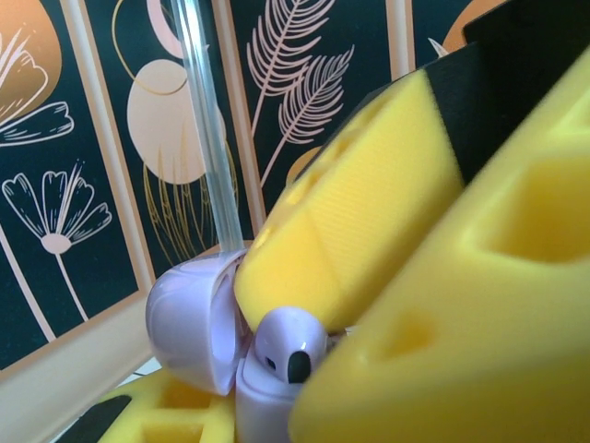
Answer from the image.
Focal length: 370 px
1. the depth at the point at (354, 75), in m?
0.677
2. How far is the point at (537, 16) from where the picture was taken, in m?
0.075
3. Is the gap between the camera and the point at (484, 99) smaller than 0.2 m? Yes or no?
yes
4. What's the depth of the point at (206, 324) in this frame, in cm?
6.9
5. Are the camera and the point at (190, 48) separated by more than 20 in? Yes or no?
yes
